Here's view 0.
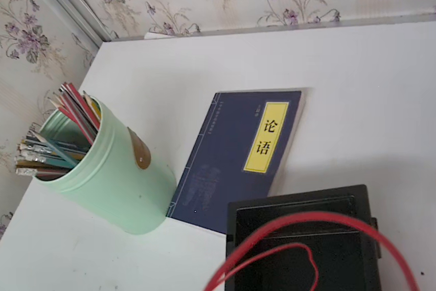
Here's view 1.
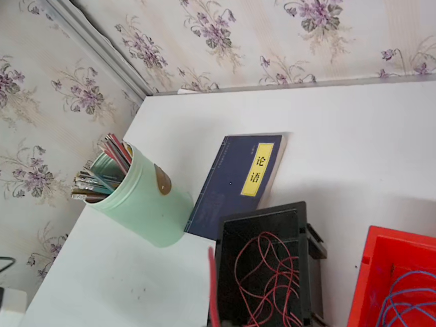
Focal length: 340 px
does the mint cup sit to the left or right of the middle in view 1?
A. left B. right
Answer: A
